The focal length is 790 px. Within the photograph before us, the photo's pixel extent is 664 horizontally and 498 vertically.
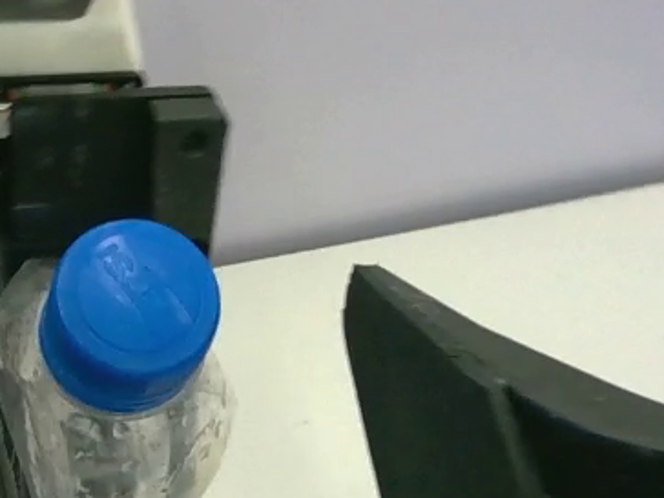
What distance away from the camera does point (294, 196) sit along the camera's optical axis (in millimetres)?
830

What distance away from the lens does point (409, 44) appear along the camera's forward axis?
0.74 metres

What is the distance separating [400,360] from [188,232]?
121 millimetres

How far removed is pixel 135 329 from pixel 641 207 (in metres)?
0.92

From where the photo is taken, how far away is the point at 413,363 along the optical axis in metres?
0.12

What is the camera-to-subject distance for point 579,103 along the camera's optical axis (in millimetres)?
873

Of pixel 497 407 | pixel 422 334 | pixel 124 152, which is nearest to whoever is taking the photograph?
pixel 497 407

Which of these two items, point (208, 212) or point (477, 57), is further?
point (477, 57)

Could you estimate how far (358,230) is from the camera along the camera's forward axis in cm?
90.3

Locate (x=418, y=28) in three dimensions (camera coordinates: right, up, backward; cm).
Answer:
(7.5, 19.8, -72.7)

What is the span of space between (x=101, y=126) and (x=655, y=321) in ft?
2.47

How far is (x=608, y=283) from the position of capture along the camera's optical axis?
894 mm

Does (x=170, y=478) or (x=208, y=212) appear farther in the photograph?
(x=208, y=212)

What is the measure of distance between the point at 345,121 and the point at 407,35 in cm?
10.2

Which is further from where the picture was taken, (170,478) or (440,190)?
(440,190)

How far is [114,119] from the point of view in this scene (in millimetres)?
218

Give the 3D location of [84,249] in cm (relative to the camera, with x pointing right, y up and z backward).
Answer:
(-4.3, 0.0, -13.3)

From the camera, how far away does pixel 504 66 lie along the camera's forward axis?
2.621ft

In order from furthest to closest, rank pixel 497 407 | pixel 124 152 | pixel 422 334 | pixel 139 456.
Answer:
pixel 124 152 > pixel 139 456 > pixel 422 334 > pixel 497 407

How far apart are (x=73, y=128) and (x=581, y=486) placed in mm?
174

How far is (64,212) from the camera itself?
8.87 inches

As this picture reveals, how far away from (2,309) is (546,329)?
701 mm

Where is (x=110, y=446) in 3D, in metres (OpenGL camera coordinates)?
(-0.052, -0.047, -0.186)
